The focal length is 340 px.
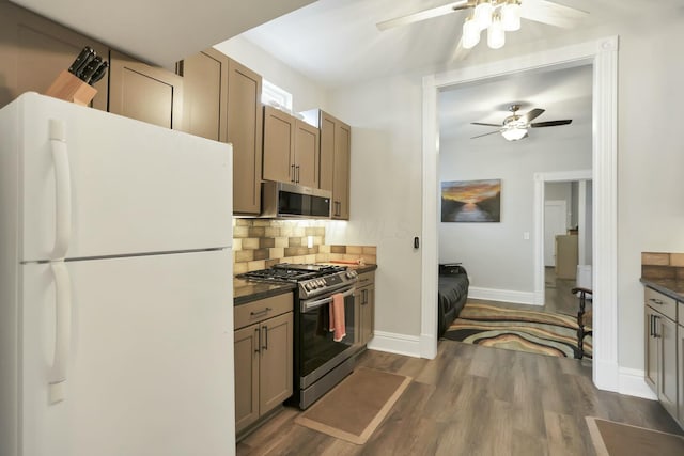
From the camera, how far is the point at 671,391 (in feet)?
6.56

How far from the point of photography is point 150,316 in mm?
1146

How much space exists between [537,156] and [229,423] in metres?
5.73

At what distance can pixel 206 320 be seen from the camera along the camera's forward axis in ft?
4.43

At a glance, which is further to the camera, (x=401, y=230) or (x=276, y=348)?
(x=401, y=230)

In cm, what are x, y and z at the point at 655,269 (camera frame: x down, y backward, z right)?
(31, -251, 235)

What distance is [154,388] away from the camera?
116cm

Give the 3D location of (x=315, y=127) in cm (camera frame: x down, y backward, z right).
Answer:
(-93, -311, -24)

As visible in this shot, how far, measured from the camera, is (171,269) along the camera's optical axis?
4.00 feet

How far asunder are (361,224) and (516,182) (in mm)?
3375

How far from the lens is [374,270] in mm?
3527

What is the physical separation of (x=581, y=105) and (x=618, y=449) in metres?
3.79

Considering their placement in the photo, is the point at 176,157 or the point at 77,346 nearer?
the point at 77,346

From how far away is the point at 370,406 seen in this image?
2.37 metres

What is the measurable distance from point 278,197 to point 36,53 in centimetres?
143

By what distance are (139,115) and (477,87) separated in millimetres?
3335

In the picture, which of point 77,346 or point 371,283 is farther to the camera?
point 371,283

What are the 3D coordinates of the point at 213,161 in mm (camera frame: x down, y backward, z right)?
(-277, -1401, -538)

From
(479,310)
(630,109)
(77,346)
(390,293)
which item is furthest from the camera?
(479,310)

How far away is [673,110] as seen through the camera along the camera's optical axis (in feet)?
8.14

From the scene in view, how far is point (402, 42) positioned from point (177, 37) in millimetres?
1974

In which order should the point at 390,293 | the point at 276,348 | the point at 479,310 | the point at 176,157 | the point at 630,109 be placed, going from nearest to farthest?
the point at 176,157, the point at 276,348, the point at 630,109, the point at 390,293, the point at 479,310

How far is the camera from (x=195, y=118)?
195 centimetres
